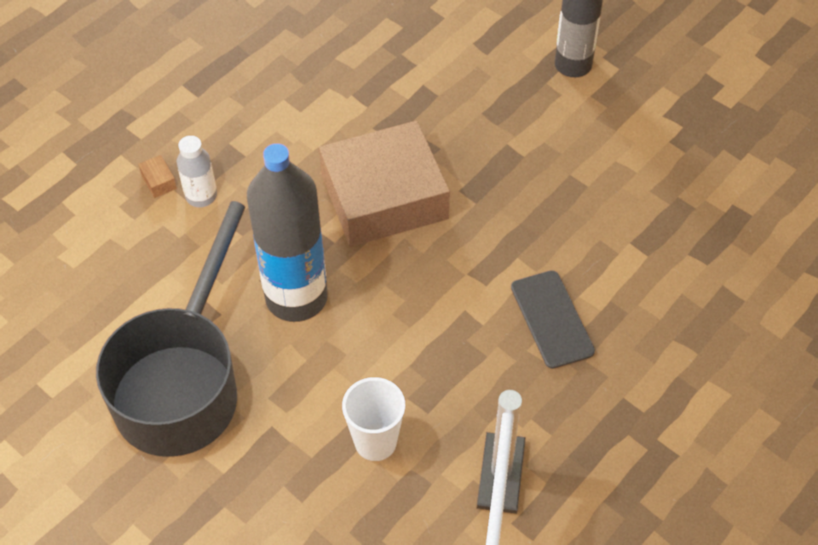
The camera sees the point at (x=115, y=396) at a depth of 171 centimetres.
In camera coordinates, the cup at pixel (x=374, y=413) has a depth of 167 centimetres.
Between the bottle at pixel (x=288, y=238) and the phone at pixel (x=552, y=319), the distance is 39 centimetres.
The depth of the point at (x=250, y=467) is 166 centimetres.
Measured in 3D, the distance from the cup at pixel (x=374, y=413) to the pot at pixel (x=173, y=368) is 29 centimetres.
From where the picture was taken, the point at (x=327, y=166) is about 185 centimetres away.
